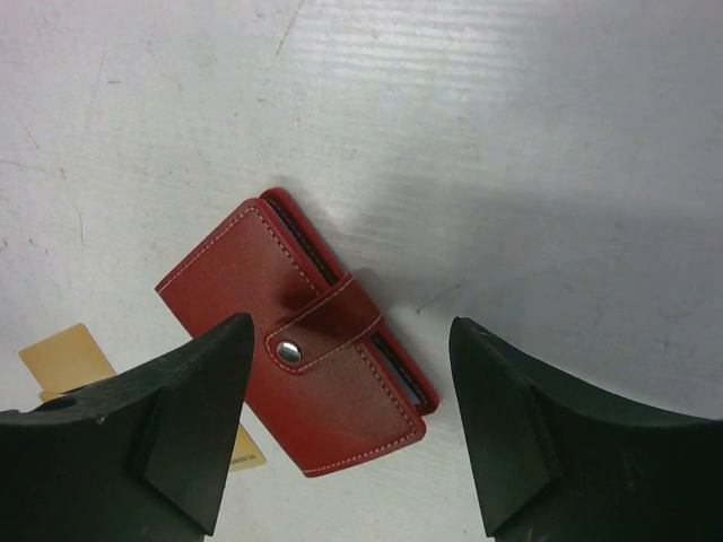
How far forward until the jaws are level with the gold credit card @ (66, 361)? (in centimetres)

Approximately 5 cm.

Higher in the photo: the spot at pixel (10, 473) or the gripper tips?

The gripper tips are higher in the photo.

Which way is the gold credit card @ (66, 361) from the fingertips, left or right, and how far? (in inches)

Something like 7 in to the left.

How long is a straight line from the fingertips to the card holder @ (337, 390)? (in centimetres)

Something like 3 cm.

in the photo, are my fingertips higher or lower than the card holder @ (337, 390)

In the photo, the fingertips appear higher than the card holder @ (337, 390).

